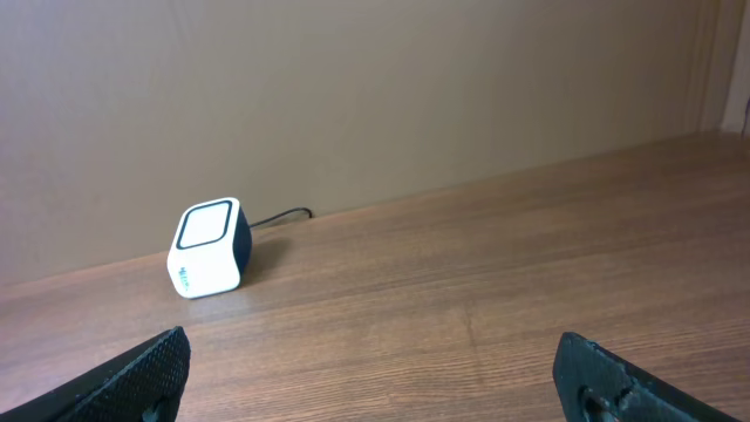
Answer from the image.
Q1. Does the white barcode scanner @ (212,244) appear on the left or right relative to the tool tip?
A1. left

Q2. How far past the fingertips, in the pointing direction, is the white barcode scanner @ (212,244)?
A2. roughly 35.0 centimeters

